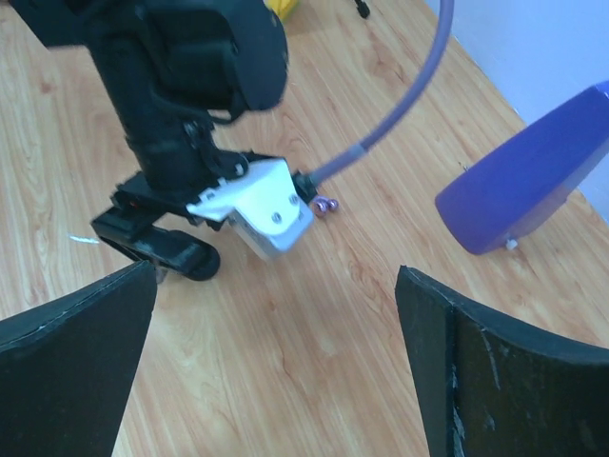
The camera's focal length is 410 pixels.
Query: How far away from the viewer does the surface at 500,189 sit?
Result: approx. 41.7 centimetres
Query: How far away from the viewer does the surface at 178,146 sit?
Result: approx. 26.7 centimetres
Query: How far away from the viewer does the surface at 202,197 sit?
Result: approx. 27.9 centimetres
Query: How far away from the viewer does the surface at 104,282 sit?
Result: approx. 12.0 centimetres
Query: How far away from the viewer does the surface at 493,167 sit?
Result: approx. 41.8 centimetres
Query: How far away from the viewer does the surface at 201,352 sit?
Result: approx. 37.3 centimetres
